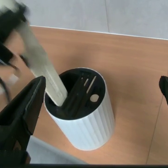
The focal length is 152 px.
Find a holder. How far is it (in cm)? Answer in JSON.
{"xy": [85, 128], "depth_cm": 35.7}
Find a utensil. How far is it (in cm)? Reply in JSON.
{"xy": [44, 70], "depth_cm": 31.2}
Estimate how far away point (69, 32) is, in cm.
88.3
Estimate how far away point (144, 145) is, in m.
0.444
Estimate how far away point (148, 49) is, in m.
0.673
